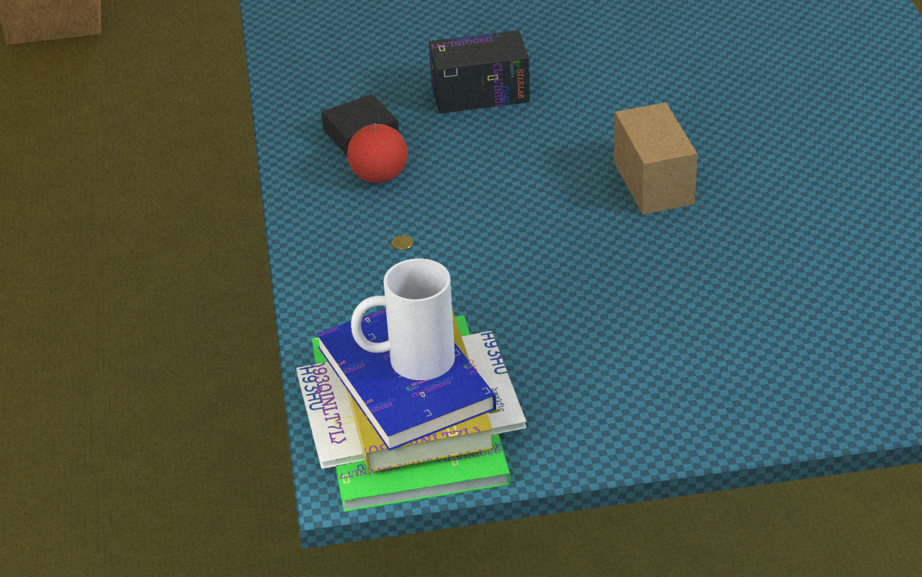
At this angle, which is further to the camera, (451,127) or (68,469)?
(68,469)

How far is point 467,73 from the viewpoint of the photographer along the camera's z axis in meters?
2.352

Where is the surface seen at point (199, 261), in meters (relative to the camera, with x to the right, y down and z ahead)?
(-0.489, -0.050, 3.520)

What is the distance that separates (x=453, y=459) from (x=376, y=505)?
9.0cm

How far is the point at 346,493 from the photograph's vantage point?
73.36 inches

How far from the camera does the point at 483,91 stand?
7.789ft

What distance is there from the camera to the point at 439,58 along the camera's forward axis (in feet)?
7.738

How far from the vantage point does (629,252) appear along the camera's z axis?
85.00 inches

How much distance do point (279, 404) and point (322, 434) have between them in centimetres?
131.1

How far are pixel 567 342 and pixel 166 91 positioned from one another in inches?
82.74

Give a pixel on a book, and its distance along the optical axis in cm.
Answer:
[400,396], 188.3 cm

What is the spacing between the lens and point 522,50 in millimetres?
2365

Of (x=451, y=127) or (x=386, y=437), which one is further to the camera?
(x=451, y=127)

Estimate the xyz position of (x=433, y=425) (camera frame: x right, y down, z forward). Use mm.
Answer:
(-27, 136, 1866)

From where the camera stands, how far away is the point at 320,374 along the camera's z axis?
198.3 centimetres

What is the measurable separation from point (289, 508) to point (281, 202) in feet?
2.944

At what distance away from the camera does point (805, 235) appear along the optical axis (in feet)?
7.116

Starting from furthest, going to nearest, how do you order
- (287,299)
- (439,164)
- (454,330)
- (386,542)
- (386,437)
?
(386,542) > (439,164) > (287,299) > (454,330) > (386,437)
